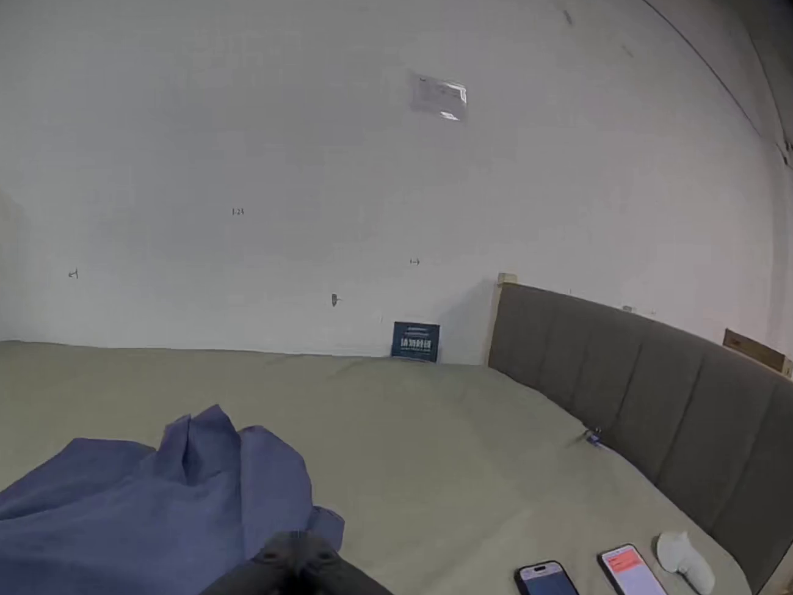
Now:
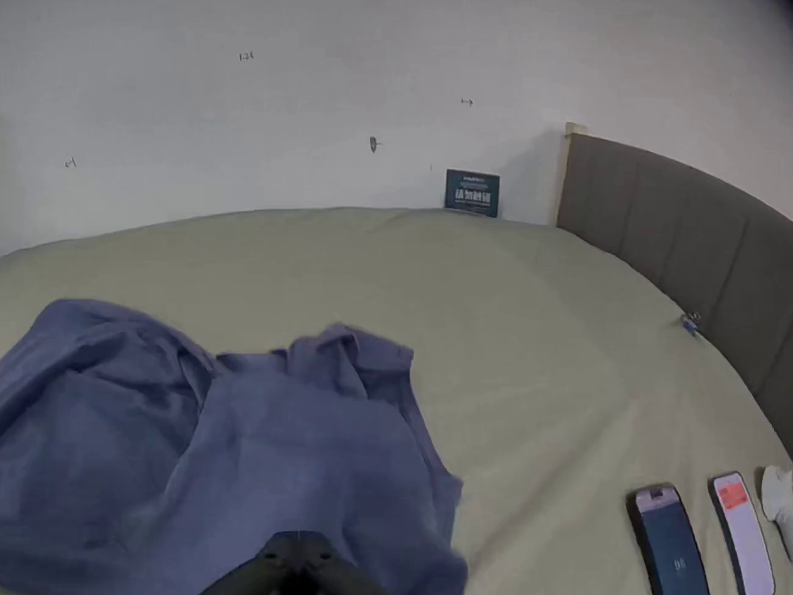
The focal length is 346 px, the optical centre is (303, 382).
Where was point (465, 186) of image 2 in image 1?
[409, 335]
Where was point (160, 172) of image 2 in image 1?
[152, 302]
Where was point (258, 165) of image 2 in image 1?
[236, 309]
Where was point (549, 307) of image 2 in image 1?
[464, 442]
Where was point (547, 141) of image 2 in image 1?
[482, 291]
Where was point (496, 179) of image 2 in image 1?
[436, 328]
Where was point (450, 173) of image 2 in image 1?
[397, 325]
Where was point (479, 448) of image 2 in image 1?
[396, 545]
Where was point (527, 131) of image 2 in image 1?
[464, 283]
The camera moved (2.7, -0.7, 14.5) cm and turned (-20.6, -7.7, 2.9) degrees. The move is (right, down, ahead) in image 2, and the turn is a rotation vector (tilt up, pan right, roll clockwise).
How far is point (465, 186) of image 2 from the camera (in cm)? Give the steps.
In image 1: (409, 335)
Lens distortion: too large to triangulate
Depth ≈ 85.7 cm
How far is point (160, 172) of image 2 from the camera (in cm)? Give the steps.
In image 1: (152, 302)
Lens distortion: too large to triangulate
Depth ≈ 87.2 cm
